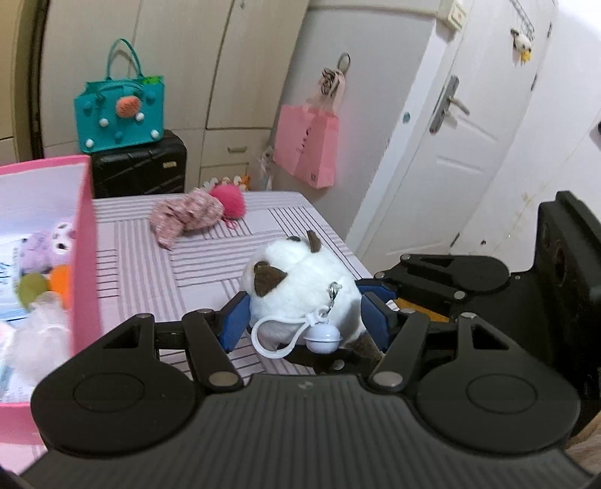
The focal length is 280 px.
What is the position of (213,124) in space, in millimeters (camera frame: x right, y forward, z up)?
(-385, 1098, 461)

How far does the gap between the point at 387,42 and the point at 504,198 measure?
44.22 inches

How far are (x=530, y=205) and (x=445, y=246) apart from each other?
58.8 cm

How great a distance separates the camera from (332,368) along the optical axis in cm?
14.5

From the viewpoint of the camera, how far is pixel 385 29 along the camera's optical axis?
0.717m

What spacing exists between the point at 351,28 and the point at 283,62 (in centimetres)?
36.7

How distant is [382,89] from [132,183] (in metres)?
0.867

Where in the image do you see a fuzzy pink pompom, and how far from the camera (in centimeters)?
(231, 199), 41.0 centimeters

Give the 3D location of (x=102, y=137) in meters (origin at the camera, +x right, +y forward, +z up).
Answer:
(-0.625, 0.670, 0.293)

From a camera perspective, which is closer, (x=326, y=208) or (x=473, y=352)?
(x=473, y=352)

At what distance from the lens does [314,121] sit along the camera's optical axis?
968 mm

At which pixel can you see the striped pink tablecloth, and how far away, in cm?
[210, 263], 34.1 cm

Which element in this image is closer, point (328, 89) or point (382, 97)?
point (382, 97)

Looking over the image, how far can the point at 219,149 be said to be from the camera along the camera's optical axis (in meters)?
1.201

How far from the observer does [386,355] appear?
71mm

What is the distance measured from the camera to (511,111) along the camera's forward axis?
1.015 meters

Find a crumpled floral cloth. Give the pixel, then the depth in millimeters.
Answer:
[188, 216], 323 millimeters

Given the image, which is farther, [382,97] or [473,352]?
[382,97]

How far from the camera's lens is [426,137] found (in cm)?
85.8

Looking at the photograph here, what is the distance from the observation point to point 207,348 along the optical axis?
7.5 centimetres
